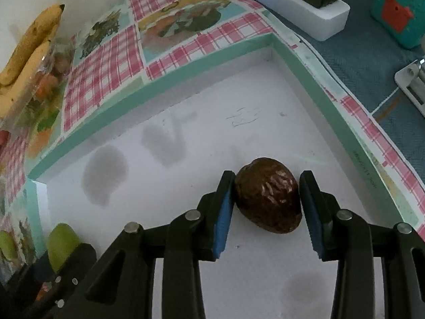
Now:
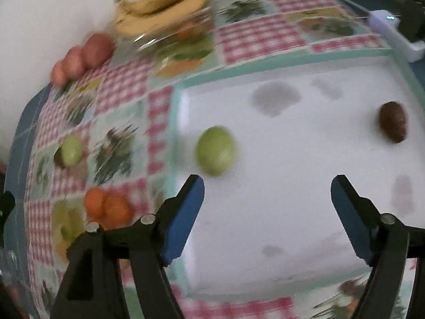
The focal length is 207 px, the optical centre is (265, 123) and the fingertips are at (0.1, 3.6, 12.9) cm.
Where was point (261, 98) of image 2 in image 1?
[91, 178]
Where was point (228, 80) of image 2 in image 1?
[64, 158]
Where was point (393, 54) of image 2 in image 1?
[275, 43]
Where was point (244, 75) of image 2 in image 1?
[76, 147]
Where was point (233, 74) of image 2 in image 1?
[67, 149]
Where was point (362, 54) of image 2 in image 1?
[222, 58]
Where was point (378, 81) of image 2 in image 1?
[252, 99]
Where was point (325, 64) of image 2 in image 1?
[163, 96]
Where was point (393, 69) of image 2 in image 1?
[282, 66]
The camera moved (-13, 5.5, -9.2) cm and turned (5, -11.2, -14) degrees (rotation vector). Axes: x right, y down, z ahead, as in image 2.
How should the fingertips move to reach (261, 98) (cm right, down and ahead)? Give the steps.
Same point in image 1: (91, 178)
Lens distortion: too large to triangulate
Estimated depth ≈ 24.6 cm
Right of the camera = (x - centre x) · depth / focal length = (261 - 265) · 24.6 / 207 = -0.5 cm
Down from the camera = (y - centre y) · depth / focal length = (98 - 123) · 24.6 / 207 = -3.0 cm
Offset = (right, down, depth) - fingertips = (-0.5, -3.0, 24.6) - (0.1, 3.6, 12.9) = (-0.6, -6.6, 11.7) cm
Between the fingers? no
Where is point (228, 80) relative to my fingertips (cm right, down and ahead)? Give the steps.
Same point in image 1: (64, 158)
Lens distortion: too large to triangulate
Estimated depth ≈ 24.9 cm
Right of the camera ≈ -4.7 cm
Down from the camera ≈ -5.4 cm
Offset = (right, down, depth) - fingertips = (-4.7, -5.4, 24.9) - (0.1, 3.6, 12.9) = (-4.8, -9.0, 12.0) cm
Between the fingers? no
